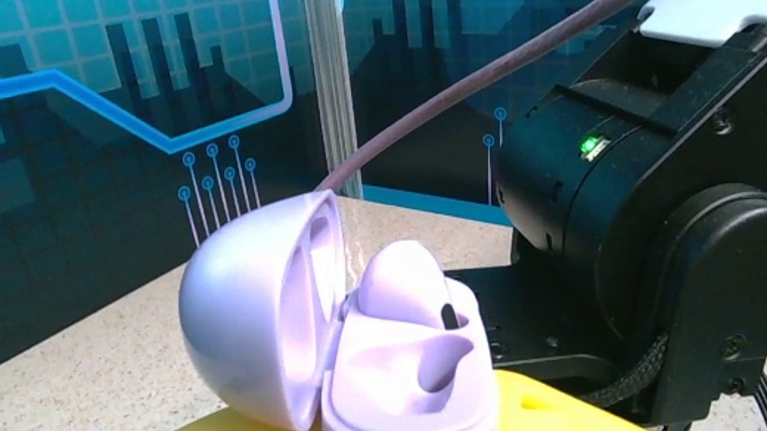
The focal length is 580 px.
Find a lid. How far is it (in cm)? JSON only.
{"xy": [261, 297], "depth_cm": 6.4}
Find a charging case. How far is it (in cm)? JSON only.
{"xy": [393, 360], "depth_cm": 7.2}
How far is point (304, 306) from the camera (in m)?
0.071
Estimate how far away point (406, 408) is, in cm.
6.5
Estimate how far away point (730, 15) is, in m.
0.134
